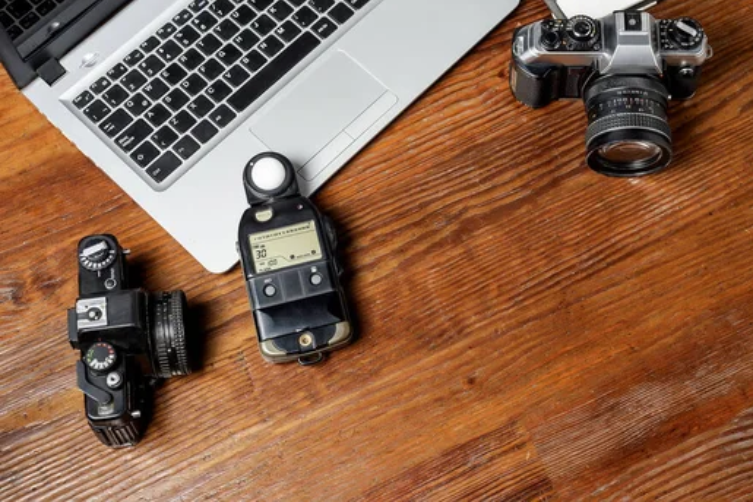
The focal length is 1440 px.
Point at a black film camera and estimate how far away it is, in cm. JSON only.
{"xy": [122, 341], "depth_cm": 100.8}
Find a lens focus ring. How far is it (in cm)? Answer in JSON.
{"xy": [170, 334], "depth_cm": 101.8}
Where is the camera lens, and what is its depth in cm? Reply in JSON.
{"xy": [627, 126], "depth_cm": 102.4}
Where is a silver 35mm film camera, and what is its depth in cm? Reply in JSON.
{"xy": [613, 81], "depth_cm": 104.2}
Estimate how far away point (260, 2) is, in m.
1.115
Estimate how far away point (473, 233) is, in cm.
107.7
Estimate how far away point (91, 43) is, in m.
1.107
